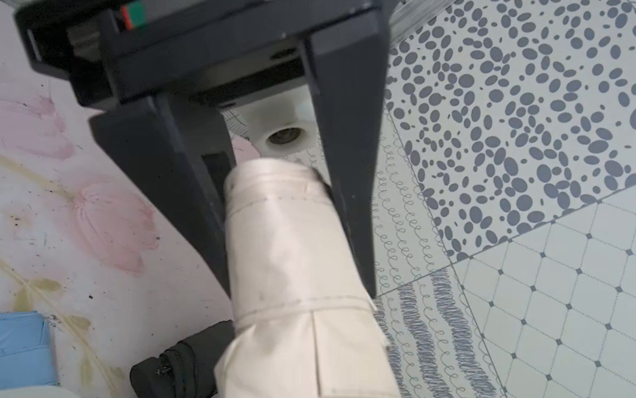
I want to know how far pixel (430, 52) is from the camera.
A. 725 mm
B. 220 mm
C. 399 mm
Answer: A
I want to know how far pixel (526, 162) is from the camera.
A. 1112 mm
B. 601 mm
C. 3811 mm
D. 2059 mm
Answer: B
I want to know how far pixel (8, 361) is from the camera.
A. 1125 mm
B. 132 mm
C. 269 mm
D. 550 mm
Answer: C
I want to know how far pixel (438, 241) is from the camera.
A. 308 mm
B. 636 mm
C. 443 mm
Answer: B
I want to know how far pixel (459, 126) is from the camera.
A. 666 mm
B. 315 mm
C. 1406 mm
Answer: A
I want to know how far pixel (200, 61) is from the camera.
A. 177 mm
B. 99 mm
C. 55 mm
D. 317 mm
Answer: B
